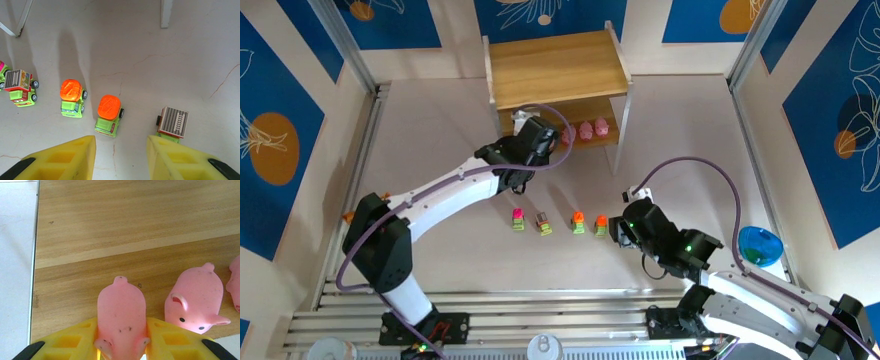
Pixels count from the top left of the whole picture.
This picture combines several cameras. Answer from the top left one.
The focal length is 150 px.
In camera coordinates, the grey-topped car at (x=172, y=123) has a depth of 6.2 inches.
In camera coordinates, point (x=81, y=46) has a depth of 10.1 inches.
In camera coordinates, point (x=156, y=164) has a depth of 2.8 inches.
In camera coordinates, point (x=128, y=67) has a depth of 9.0 inches.
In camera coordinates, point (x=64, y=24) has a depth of 11.0 inches.
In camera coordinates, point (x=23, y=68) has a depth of 10.4 inches.
